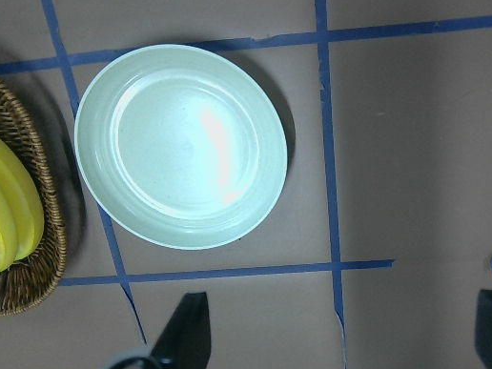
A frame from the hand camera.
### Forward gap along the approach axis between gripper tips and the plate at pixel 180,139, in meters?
Approximately 0.275 meters

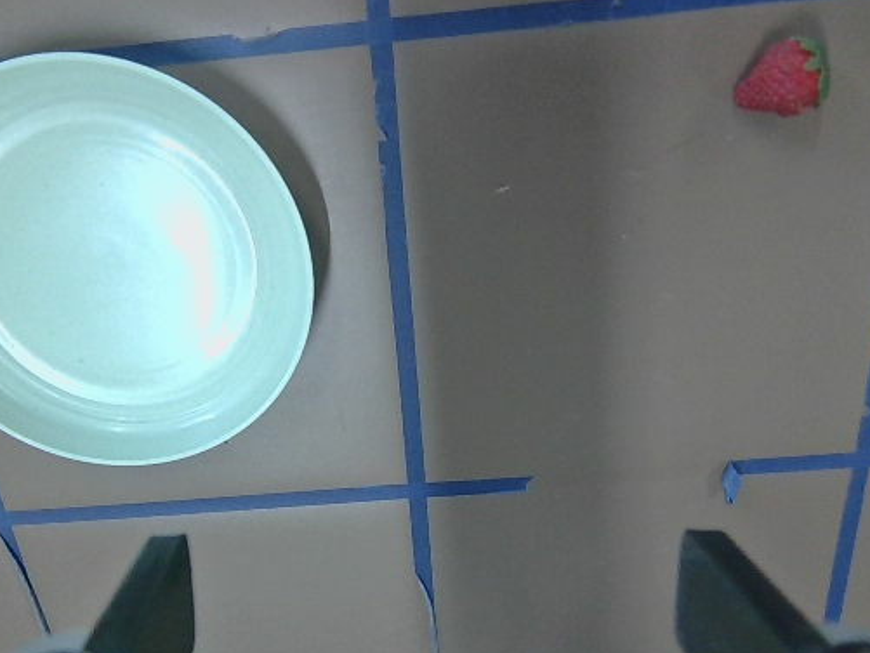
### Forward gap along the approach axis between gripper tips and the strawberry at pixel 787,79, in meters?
Approximately 0.196 meters

